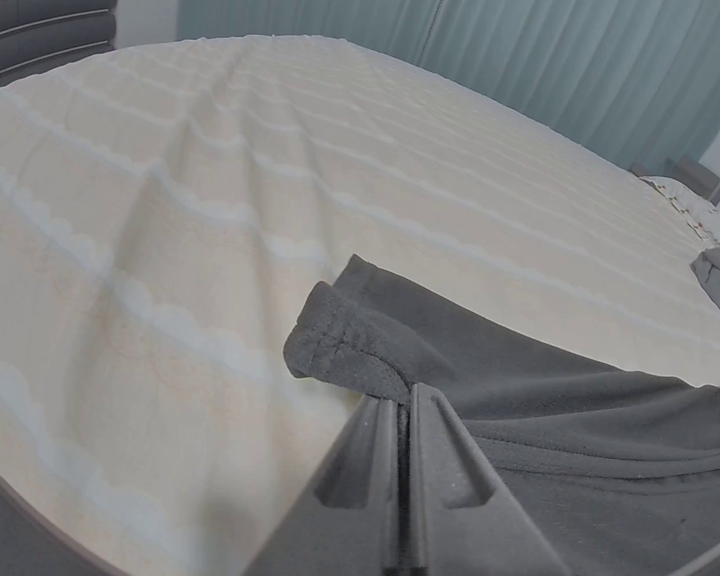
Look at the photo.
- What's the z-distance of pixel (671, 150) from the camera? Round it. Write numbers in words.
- one hundred centimetres
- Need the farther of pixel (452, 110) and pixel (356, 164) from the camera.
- pixel (452, 110)
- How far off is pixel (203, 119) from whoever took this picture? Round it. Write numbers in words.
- twenty-five centimetres
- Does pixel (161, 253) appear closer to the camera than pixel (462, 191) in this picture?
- yes
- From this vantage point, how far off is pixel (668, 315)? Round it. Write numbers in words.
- twenty-five centimetres
